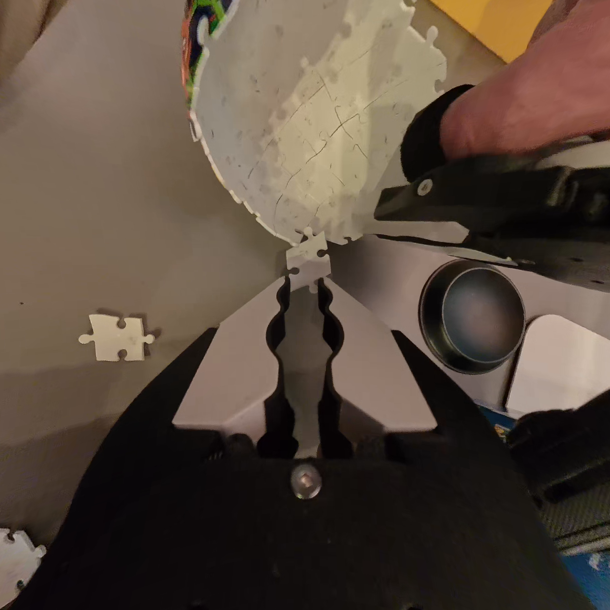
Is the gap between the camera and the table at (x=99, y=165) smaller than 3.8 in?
no
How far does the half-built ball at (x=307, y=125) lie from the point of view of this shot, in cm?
about 15.0 cm
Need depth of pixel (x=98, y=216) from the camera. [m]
about 0.161 m
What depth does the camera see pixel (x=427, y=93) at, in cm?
about 12.6 cm
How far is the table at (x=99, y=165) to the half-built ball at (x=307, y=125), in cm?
about 13.4 cm
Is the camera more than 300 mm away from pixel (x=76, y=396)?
no
